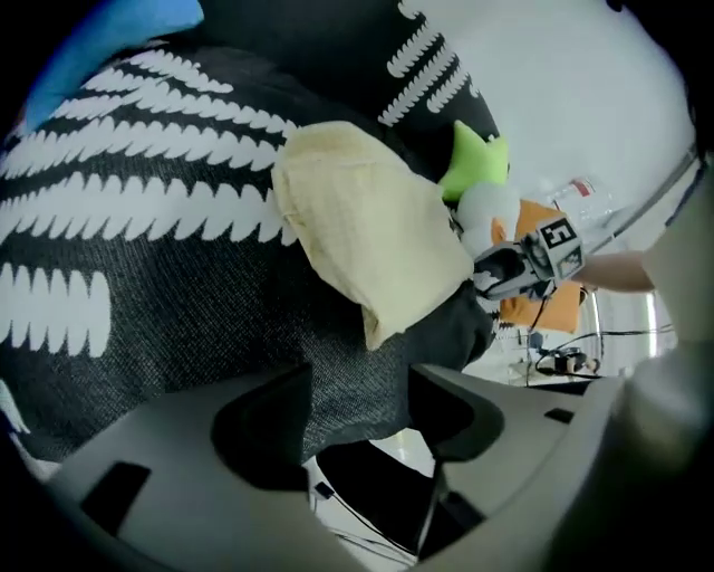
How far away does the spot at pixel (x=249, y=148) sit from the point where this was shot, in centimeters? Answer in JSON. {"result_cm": 10.8}
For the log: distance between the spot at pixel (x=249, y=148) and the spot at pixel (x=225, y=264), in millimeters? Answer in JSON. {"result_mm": 112}
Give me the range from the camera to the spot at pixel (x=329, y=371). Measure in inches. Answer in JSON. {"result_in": 4.7}
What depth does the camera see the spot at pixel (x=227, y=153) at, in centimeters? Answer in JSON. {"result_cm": 9.4}
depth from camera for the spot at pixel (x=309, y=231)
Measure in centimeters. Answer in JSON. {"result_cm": 12.4}
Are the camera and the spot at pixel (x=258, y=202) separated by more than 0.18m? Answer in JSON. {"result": false}
